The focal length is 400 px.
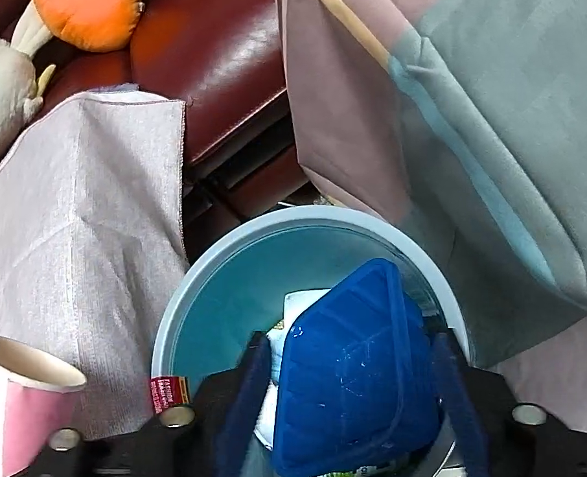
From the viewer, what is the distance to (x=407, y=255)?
9.71 inches

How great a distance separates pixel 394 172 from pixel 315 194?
512 millimetres

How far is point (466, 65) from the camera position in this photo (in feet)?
0.469

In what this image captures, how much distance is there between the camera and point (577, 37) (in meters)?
0.096

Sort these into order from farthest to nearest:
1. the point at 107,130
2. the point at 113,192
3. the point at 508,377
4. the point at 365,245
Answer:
the point at 107,130
the point at 113,192
the point at 365,245
the point at 508,377

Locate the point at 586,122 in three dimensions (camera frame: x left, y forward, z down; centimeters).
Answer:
(-9.2, 9.8, -3.8)

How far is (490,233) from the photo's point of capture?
173mm

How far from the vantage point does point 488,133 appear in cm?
13.7

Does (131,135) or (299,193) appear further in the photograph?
(299,193)

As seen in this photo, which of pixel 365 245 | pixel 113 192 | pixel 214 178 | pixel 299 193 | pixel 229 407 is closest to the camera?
pixel 229 407

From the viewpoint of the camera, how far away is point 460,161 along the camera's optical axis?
0.163 metres

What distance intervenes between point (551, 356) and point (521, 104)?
0.406 feet

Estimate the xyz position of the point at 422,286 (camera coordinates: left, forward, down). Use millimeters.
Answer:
(-83, 247, 31)

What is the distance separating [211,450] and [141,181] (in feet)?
1.391

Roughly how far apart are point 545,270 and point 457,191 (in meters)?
0.077

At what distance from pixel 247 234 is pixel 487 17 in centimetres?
22.9

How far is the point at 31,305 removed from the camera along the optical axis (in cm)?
29.9

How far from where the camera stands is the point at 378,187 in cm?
33.8

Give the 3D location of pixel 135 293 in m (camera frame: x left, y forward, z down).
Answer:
(0.142, 0.334, 0.048)

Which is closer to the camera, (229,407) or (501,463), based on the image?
(501,463)

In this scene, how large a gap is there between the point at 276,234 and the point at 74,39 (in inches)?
28.82

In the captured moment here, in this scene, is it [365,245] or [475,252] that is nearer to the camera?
[475,252]

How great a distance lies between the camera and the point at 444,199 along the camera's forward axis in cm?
22.5
